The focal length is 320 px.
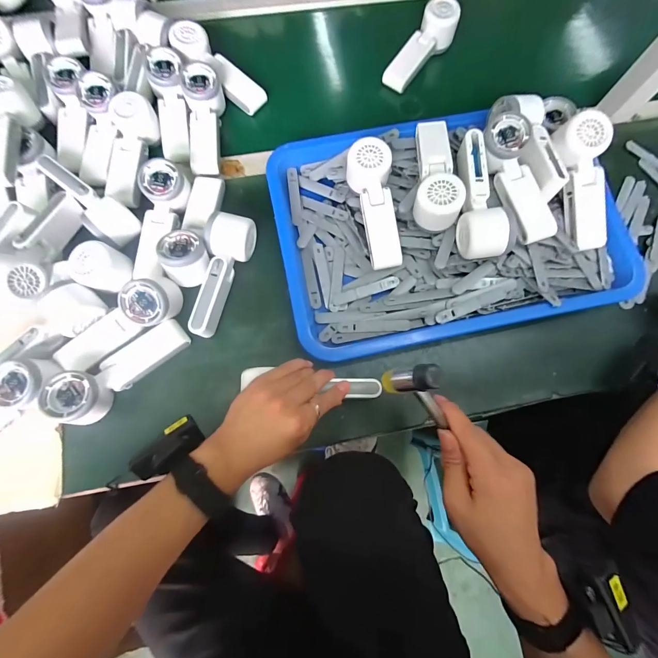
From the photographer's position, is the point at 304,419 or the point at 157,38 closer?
the point at 304,419

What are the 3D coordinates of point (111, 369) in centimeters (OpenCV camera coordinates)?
(-26.9, 5.0, 39.9)

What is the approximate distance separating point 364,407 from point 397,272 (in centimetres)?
18.7

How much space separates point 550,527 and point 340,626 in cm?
39.3

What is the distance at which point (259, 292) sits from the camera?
1.503 feet

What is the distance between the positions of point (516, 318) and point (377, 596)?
14.26 inches

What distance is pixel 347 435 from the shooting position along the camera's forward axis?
40.9 cm

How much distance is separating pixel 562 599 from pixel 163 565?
347 millimetres

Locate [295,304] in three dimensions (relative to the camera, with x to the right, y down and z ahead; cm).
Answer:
(-4.3, -3.1, 41.2)

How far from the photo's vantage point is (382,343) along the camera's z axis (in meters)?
0.418

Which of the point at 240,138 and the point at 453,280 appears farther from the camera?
the point at 240,138

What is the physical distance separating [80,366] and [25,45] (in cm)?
52.2

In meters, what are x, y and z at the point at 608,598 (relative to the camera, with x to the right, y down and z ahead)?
(0.232, 0.223, 0.267)

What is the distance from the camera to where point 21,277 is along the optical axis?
1.264ft

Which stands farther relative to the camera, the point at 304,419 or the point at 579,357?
the point at 579,357

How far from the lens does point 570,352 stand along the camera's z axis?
441 mm

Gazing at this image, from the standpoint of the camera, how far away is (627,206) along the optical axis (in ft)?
1.648

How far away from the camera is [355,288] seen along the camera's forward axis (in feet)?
1.462

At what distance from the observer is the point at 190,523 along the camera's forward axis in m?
0.297

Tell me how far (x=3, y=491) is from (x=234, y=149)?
0.595 m

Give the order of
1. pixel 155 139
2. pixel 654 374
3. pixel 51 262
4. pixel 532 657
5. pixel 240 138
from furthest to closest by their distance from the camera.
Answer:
pixel 240 138, pixel 155 139, pixel 51 262, pixel 654 374, pixel 532 657

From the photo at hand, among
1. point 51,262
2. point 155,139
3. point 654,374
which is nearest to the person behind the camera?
point 654,374

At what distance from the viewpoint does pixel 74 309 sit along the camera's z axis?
40.0 cm
